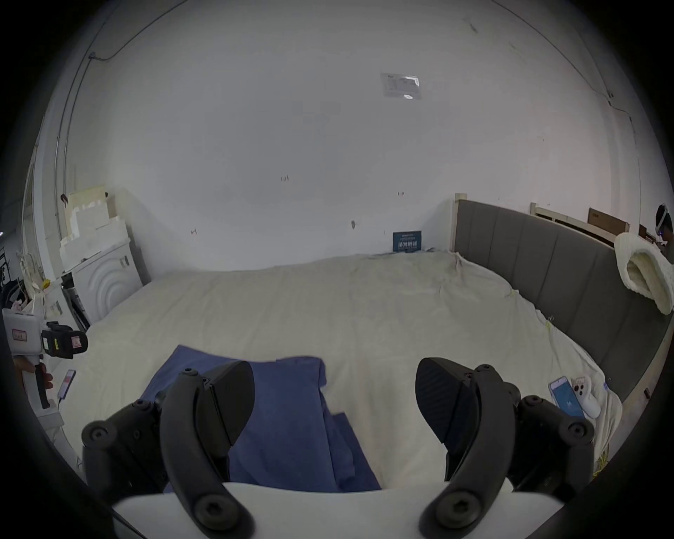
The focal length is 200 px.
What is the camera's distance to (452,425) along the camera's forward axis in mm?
60

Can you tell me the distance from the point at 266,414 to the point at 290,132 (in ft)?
3.764

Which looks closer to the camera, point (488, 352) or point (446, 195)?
point (488, 352)

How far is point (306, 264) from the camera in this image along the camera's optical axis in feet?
3.469

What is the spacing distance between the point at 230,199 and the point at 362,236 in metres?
0.783

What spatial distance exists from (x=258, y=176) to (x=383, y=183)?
2.200 ft

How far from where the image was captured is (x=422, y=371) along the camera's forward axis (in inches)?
4.01

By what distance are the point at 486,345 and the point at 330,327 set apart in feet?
1.441

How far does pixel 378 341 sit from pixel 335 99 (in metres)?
1.121

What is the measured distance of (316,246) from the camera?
1.107m

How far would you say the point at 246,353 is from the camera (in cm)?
47.5

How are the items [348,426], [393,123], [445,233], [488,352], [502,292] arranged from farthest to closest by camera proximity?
[445,233], [393,123], [502,292], [488,352], [348,426]

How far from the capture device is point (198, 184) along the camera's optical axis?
0.923m

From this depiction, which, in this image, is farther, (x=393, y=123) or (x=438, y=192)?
(x=438, y=192)

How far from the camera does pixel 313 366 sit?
0.413 metres

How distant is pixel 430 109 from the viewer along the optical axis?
0.803 meters

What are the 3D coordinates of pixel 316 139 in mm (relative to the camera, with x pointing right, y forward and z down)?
(-108, 882, -668)

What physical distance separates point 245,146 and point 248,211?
0.368 m

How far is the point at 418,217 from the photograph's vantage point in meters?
1.060

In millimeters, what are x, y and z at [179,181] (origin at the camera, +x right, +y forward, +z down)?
(-979, 900, -550)

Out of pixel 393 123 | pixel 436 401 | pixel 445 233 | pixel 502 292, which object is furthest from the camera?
pixel 445 233

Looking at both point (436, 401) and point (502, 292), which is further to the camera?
point (502, 292)

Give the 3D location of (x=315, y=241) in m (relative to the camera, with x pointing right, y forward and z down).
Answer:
(-0.121, 1.098, -0.156)
